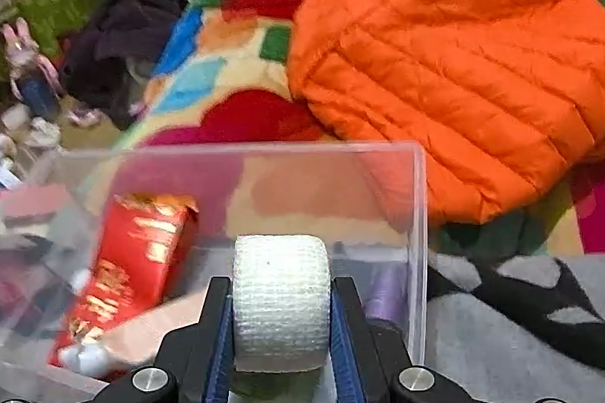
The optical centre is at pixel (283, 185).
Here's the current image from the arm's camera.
Operator: Where would the white bandage roll be in the camera's coordinate system (x forward, y left, z up)? Give x, y, z in cm.
Robot: [11.1, -0.1, -2.3]
Operator: Please provide the camera-relative position of the red packet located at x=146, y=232 as an (x, y, z) triple in cm, using the convention x forward, y left, z up.
Robot: [27.2, 7.8, -3.1]
